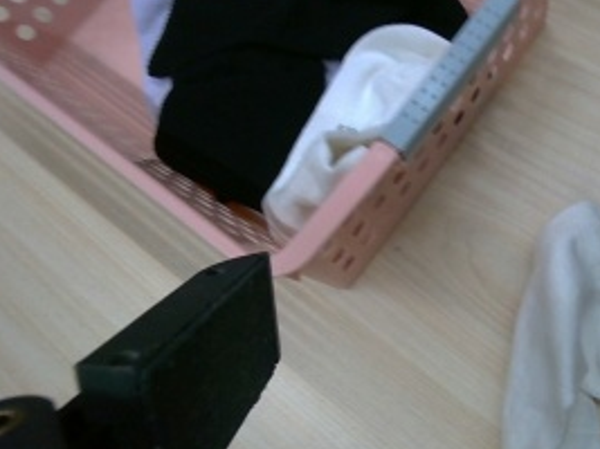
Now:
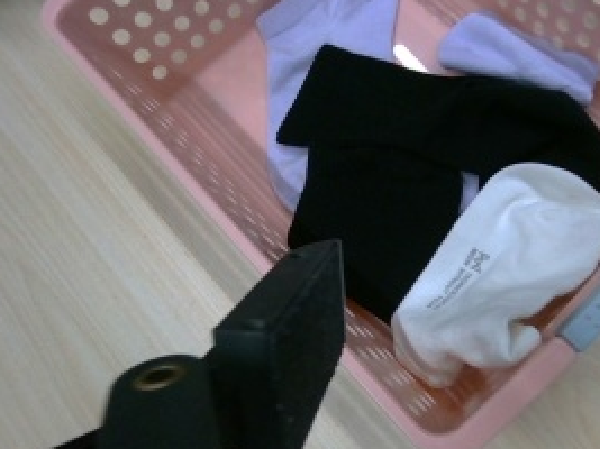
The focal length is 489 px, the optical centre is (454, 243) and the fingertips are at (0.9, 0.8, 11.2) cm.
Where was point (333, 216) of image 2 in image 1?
[196, 118]
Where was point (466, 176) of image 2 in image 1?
[327, 64]
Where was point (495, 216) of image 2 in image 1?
[358, 91]
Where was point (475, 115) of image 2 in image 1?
[323, 0]
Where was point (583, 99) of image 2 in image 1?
out of view
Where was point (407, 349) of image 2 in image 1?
[276, 223]
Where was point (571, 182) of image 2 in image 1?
[423, 38]
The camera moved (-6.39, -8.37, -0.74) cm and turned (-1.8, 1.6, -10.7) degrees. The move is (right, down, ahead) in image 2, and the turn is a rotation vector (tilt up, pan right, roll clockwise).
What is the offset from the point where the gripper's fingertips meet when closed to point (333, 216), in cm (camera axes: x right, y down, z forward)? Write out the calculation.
Same point in image 1: (196, 118)
Lens distortion: small
With the camera's turn undone = (196, 118) rotated by (1.8, -1.6, 10.7) degrees = (206, 51)
Shift in y = 51 - 216 = -165 px
Pixels from centre = 51 - 243 = -192 px
Depth = (focal length * move down - pixels from centre * move ahead) / shift = (489 * (-8.37) - (-192) * (-0.74)) / (-165) = (-4092.93 - 142.08) / (-165) = -4235.01 / (-165) = 25.7 cm
Right of the camera = (x - centre x) * depth / focal length = (333 - 454) * 25.7 / 489 = -6.4 cm
Down from the camera = (y - centre y) * depth / focal length = (216 - 243) * 25.7 / 489 = -1.4 cm
From the fingertips = (right, down, depth) - fingertips = (-6.4, -1.4, 25.7) - (0.9, 0.8, 11.2) = (-7.3, -2.2, 14.5) cm
If I closed now, would that point be between the fingertips? no
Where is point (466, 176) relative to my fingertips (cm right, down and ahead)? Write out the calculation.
Same point in image 1: (327, 64)
Lens distortion: small
With the camera's turn undone = (327, 64) rotated by (1.8, -1.6, 10.7) degrees = (348, 23)
Shift in y = 23 - 176 = -153 px
Pixels from centre = 23 - 243 = -220 px
Depth = (focal length * move down - pixels from centre * move ahead) / shift = (489 * (-8.37) - (-220) * (-0.74)) / (-153) = (-4092.93 - 162.8) / (-153) = -4255.73 / (-153) = 27.8 cm
Right of the camera = (x - centre x) * depth / focal length = (466 - 454) * 27.8 / 489 = 0.7 cm
Down from the camera = (y - centre y) * depth / focal length = (176 - 243) * 27.8 / 489 = -3.8 cm
From the fingertips = (right, down, depth) - fingertips = (0.7, -3.8, 27.8) - (0.9, 0.8, 11.2) = (-0.2, -4.6, 16.6) cm
If I closed now, would that point be between the fingertips? no
